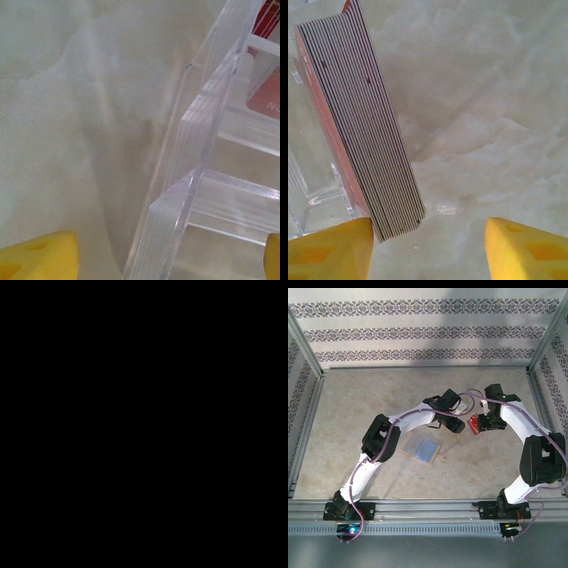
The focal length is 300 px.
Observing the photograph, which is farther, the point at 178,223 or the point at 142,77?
the point at 142,77

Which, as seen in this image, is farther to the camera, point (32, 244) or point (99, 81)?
point (99, 81)

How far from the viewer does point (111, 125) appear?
0.120 meters

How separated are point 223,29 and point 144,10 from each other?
35 millimetres

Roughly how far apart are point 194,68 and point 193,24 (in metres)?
0.020

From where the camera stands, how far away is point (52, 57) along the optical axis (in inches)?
4.74

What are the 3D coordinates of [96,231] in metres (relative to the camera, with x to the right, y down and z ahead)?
(-0.016, 0.035, 0.117)

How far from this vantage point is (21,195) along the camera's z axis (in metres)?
0.116

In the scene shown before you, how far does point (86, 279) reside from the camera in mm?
116

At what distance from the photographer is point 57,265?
0.269ft

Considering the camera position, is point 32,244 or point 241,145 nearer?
point 32,244

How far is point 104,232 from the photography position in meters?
0.117

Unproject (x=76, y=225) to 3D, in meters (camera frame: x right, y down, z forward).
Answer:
(-0.024, 0.033, 0.117)

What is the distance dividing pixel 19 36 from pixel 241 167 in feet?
0.342

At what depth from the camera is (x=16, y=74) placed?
11.9cm

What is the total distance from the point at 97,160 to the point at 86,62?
39 millimetres

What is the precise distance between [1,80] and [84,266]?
0.255 feet

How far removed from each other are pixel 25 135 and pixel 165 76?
2.36 inches

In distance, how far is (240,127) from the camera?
12.1 cm

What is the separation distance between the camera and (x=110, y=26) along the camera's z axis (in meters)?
0.123

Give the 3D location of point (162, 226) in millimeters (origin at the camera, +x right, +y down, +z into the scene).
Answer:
(9, 35, 118)
